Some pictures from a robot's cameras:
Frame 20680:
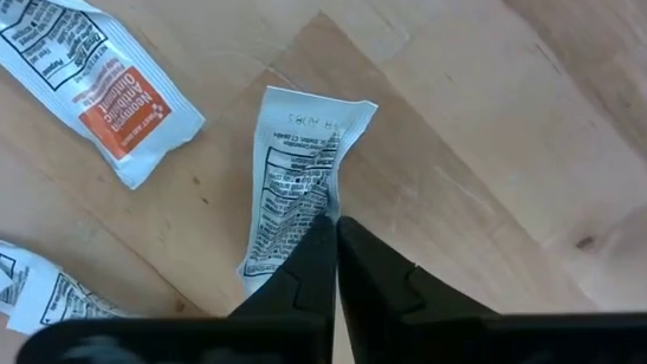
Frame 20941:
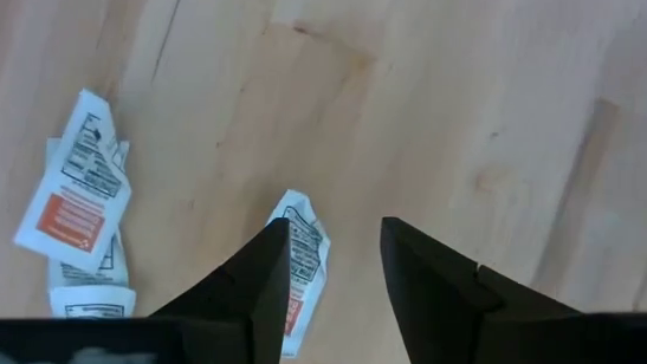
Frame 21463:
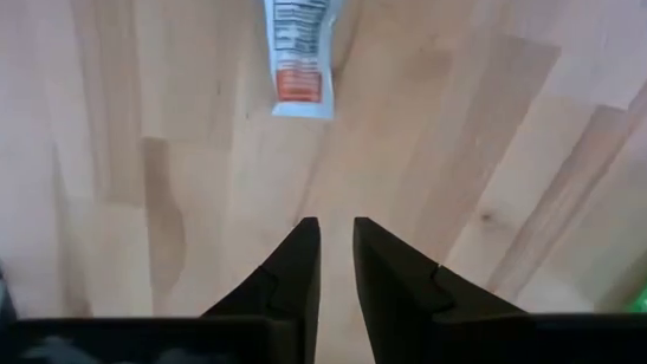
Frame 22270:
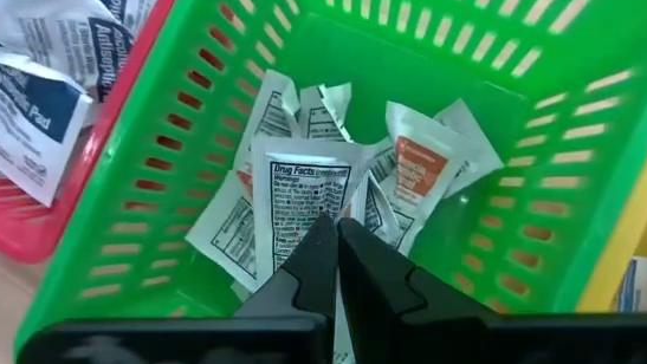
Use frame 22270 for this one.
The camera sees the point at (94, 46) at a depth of 0.113 m.
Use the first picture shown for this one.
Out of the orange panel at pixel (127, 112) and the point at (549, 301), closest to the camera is the orange panel at pixel (127, 112).
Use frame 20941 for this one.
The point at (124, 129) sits 0.143 m from the camera.
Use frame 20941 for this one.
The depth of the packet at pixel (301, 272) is 0.149 m.
